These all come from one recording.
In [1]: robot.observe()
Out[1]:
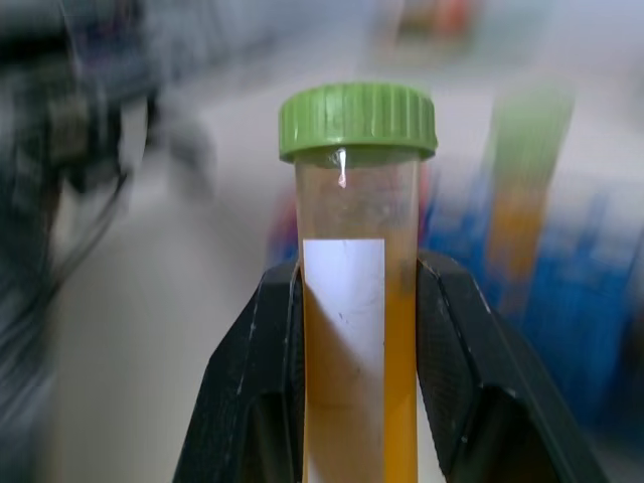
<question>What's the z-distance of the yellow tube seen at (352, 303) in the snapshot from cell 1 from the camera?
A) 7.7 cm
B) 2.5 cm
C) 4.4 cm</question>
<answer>A</answer>
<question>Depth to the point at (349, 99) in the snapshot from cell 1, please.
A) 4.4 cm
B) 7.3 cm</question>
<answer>B</answer>
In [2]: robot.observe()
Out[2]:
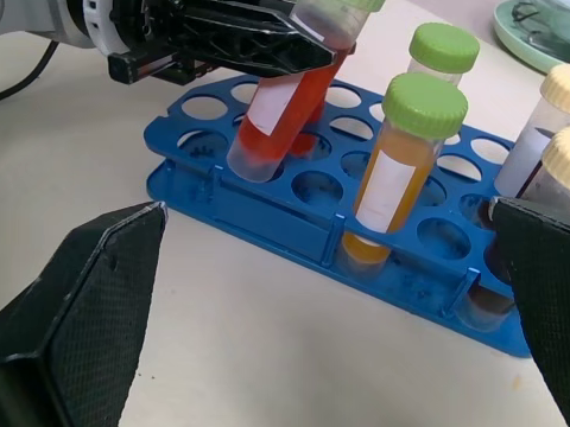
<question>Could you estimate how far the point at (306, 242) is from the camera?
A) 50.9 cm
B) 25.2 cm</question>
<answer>B</answer>
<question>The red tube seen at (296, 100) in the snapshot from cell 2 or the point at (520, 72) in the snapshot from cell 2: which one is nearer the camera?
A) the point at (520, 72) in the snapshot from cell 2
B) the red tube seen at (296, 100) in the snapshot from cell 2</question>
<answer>B</answer>
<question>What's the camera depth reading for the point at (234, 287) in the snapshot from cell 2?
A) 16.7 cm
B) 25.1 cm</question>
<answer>B</answer>
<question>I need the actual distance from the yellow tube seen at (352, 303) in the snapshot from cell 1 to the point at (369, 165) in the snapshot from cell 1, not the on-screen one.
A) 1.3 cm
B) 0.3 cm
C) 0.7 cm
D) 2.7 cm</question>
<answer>D</answer>
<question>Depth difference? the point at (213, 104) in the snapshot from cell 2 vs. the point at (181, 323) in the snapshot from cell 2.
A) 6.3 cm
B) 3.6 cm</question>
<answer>A</answer>
